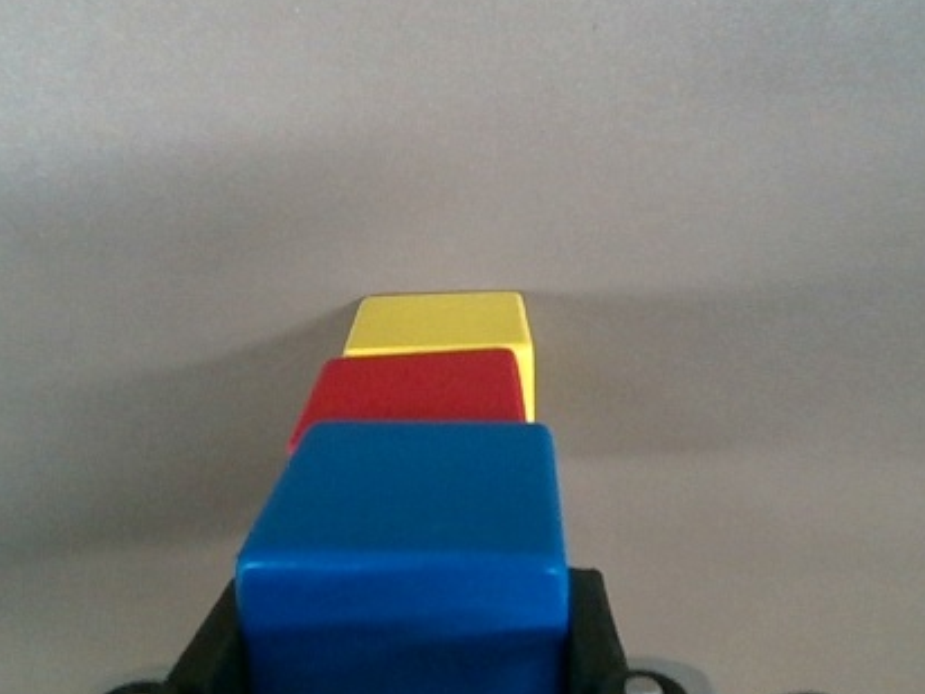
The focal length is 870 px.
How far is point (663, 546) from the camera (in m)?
0.294
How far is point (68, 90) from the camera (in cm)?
24.9
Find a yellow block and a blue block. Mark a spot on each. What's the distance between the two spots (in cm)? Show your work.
Yellow block: at (445, 326), depth ≈ 23.9 cm
Blue block: at (403, 616), depth ≈ 13.1 cm
Gap in the image plane ≈ 4.0 cm
Depth gap = 23.9 − 13.1 = 10.8 cm
Straight-line distance = √(gap in the image plane² + depth gap²) = √(4.0² + 10.8²) = 11.5 cm
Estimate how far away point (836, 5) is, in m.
0.244
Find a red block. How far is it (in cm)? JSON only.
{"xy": [416, 389], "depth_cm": 19.8}
